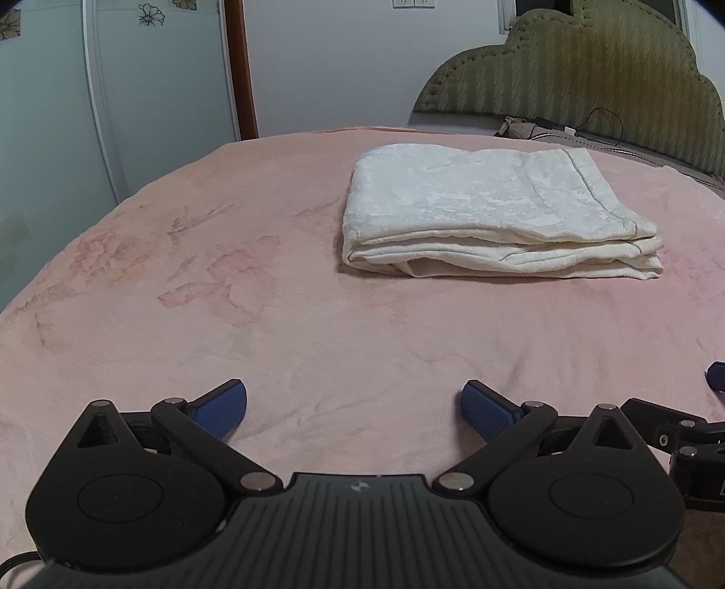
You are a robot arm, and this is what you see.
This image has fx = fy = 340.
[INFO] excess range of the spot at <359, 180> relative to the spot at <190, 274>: 3.9 centimeters.
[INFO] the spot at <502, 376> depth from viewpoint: 15.0 centimeters.
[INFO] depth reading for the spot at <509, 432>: 7.9 centimeters.
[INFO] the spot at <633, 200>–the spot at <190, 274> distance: 54.7 centimeters.
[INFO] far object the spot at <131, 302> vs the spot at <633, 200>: The spot at <633, 200>.
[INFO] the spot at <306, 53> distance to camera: 107.7 centimeters.
